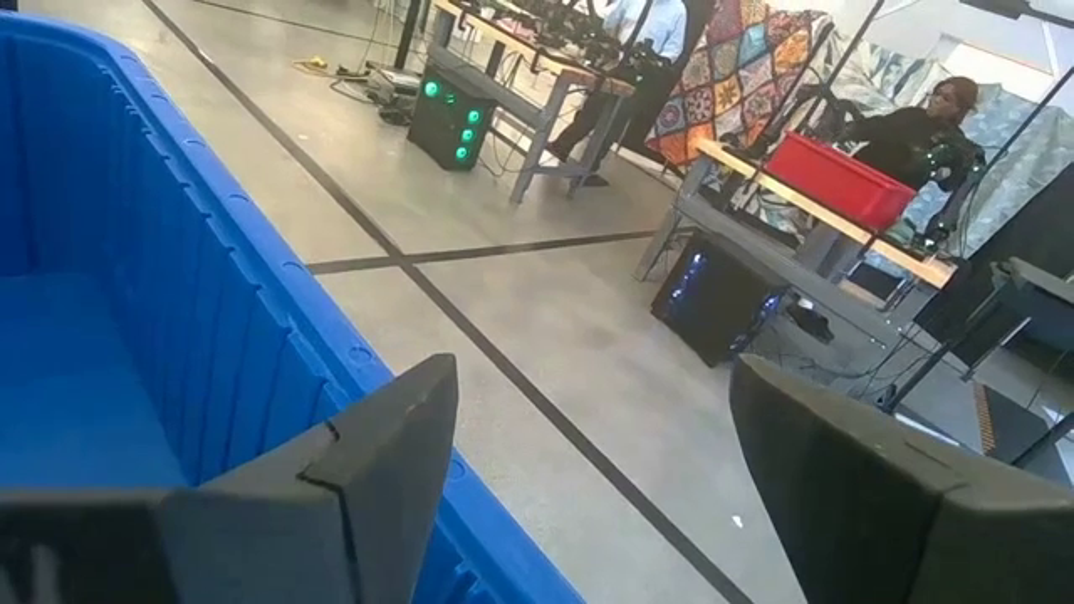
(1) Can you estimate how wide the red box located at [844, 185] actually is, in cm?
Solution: 22.1 centimeters
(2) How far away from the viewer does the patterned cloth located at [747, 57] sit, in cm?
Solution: 463.4 centimeters
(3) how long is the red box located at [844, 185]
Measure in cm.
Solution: 60.2 centimeters
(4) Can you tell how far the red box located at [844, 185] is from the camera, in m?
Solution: 2.333 meters
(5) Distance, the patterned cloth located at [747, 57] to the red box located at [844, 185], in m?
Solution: 2.845 meters
